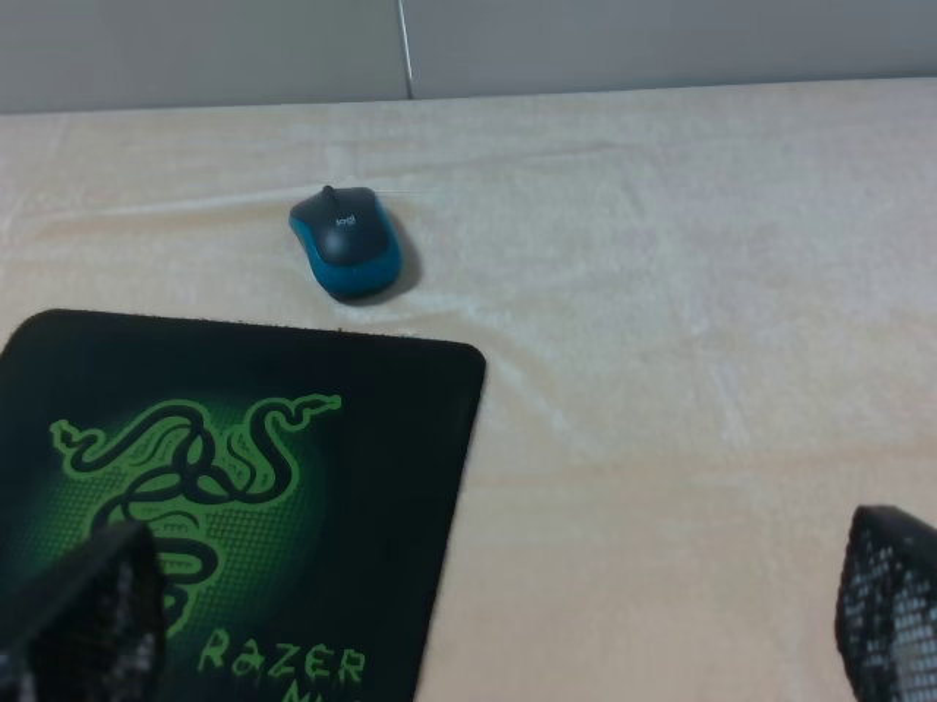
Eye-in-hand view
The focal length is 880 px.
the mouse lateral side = left
